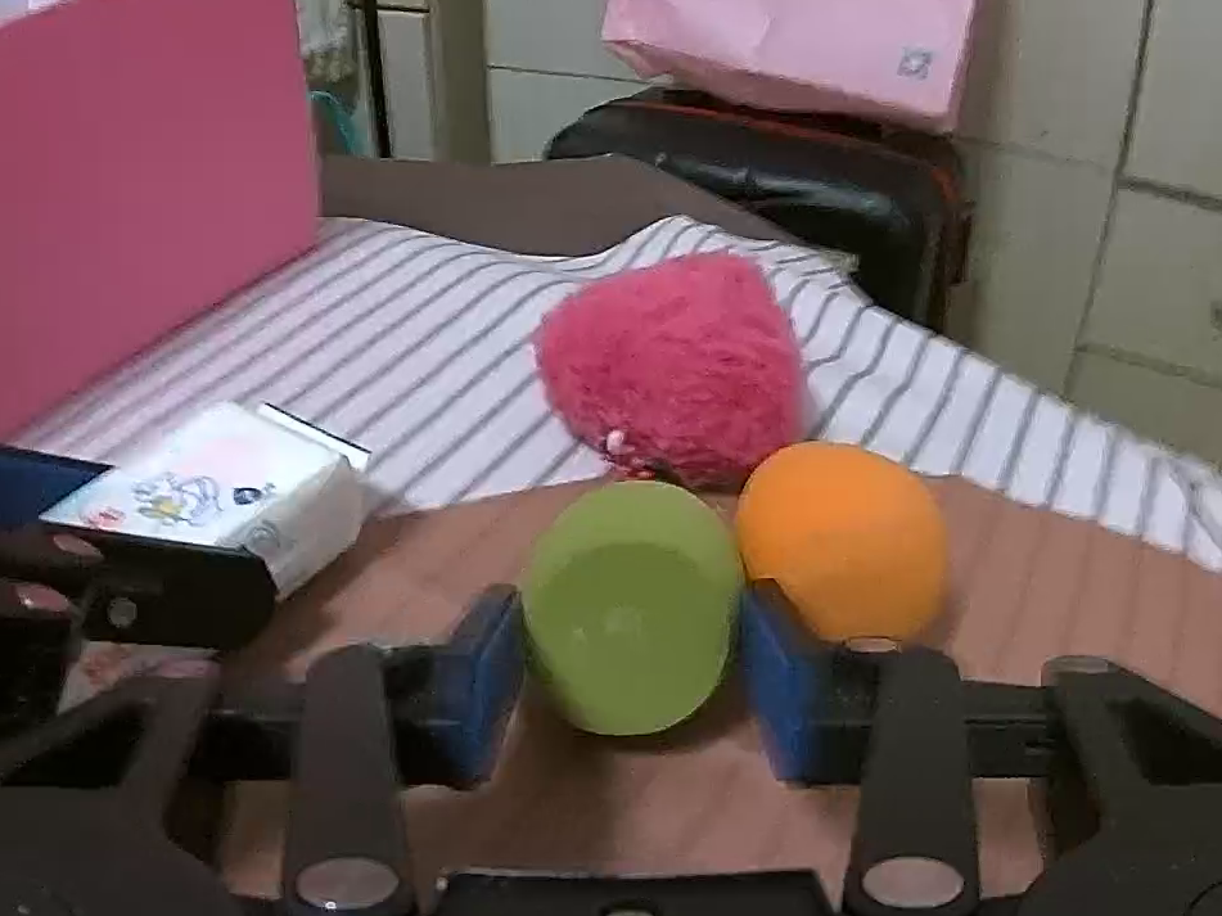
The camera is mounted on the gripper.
[INFO] object width the fluffy pink pompom at (667, 368): 6 centimeters.
[INFO] nearer item, the fluffy pink pompom at (667, 368) vs the orange soft ball at (839, 524): The orange soft ball.
[INFO] Distance (the orange soft ball at (839, 524), the fluffy pink pompom at (667, 368)): 6 centimeters.
